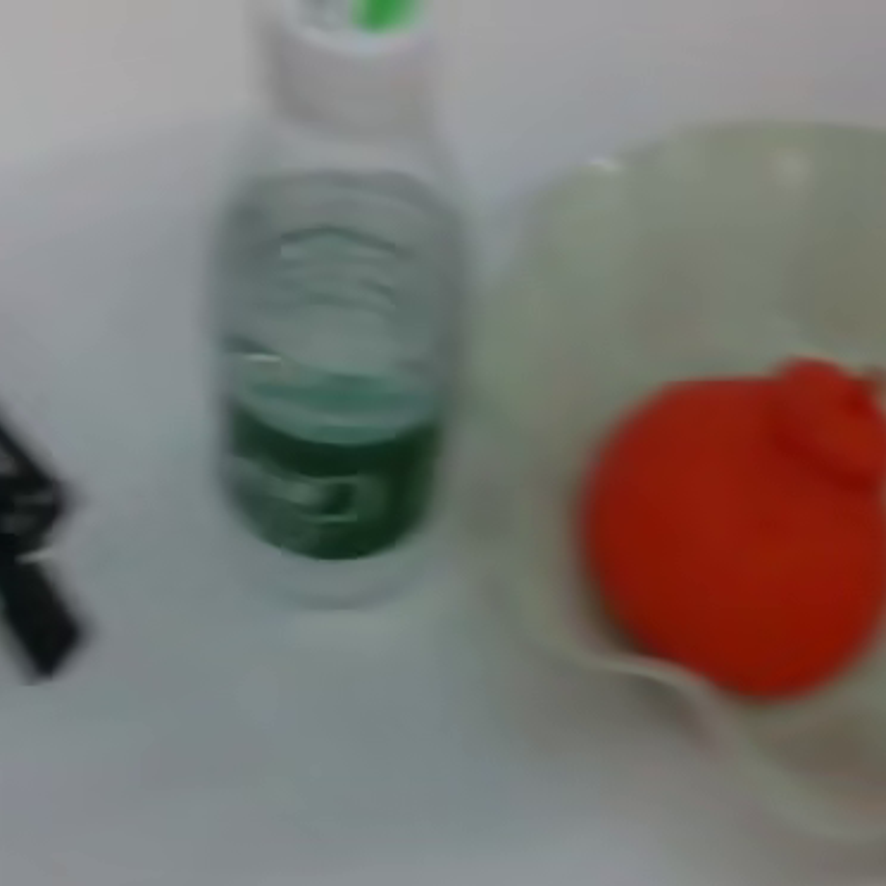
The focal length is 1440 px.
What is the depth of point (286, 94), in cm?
28.1
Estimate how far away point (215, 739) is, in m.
0.370
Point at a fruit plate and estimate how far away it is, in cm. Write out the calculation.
Location: (720, 251)
Endpoints: (795, 125), (795, 820)
Apparent size = 820 - 125 = 695 px
True size: about 20.1 cm
Distance from the camera = focal length * true size / apparent size = 1440 * 20.1 / 695 = 41.6 cm
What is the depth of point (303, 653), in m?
0.385
